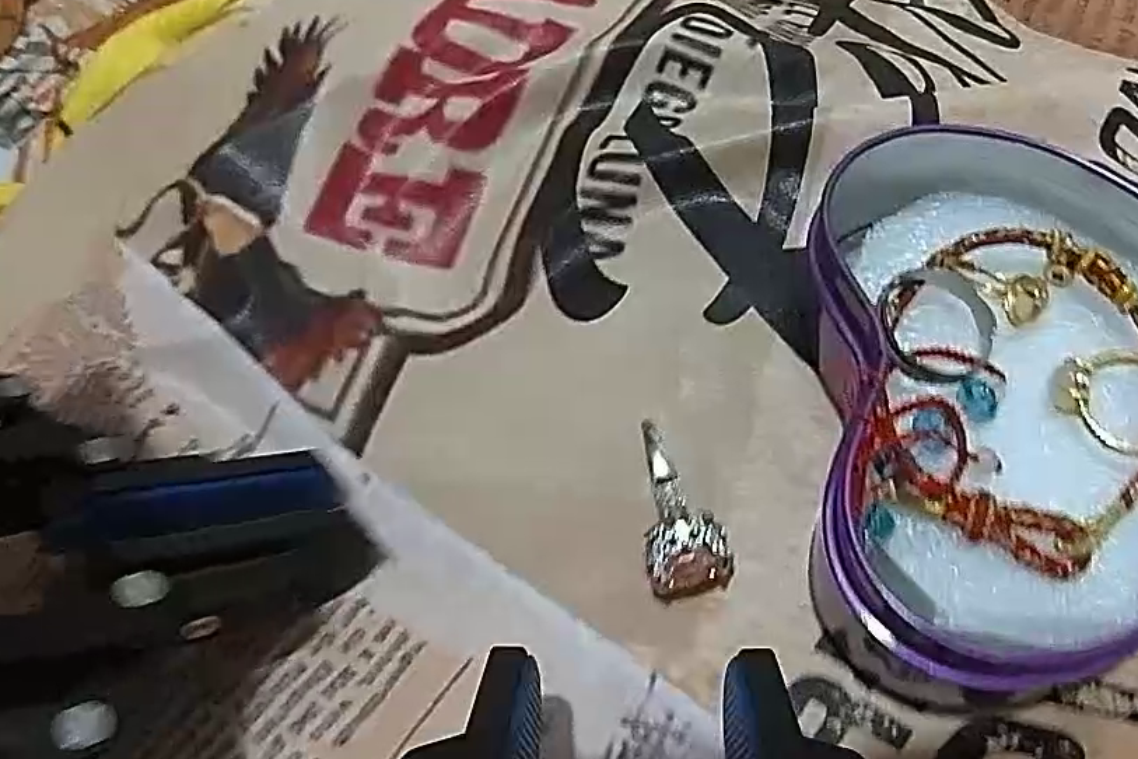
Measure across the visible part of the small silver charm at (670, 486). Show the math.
Physical span ≈ 3.3 cm
Edges: (657, 427), (696, 595)
Apparent span = sqrt((696 - 657)^2 + (595 - 427)^2) = 172 px
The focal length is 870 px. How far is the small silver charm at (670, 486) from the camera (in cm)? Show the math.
Depth = focal length * physical span / apparent span = 870 * 3.3 / 172 = 16.7 cm
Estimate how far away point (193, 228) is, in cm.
18.6
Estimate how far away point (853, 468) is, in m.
0.130
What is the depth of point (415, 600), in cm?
15.7
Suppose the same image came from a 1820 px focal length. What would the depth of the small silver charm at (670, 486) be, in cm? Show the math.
Depth = focal length * physical span / apparent span = 1820 * 3.3 / 172 = 34.9 cm
